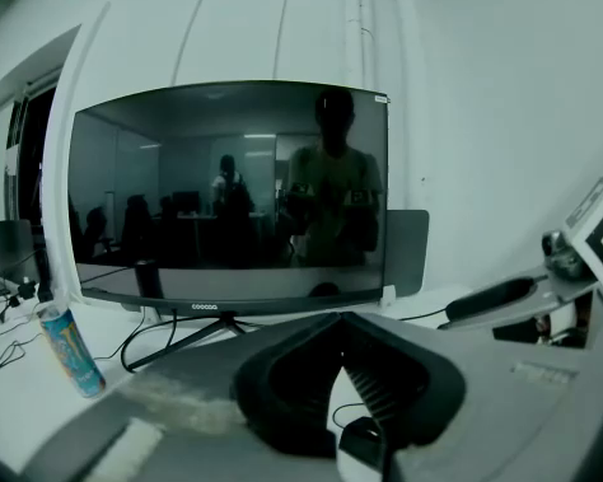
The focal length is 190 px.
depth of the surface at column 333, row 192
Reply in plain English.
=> The camera is separated from the surface at column 333, row 192 by 27.8 cm.
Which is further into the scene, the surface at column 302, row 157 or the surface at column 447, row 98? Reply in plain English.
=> Seen from the camera, of the surface at column 302, row 157 and the surface at column 447, row 98 the further one is the surface at column 447, row 98.
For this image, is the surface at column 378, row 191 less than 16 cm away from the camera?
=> no
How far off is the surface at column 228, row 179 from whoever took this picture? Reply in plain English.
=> The z-distance from the camera to the surface at column 228, row 179 is 26.4 cm.
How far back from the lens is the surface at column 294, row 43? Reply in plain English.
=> The distance from the camera to the surface at column 294, row 43 comes out to 39.6 cm.
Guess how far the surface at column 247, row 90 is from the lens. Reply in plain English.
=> The distance from the camera to the surface at column 247, row 90 is 23.3 cm.
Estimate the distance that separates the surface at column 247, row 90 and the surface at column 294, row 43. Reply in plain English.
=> In the real scene, the surface at column 247, row 90 and the surface at column 294, row 43 are separated by 39.1 cm, point to point.
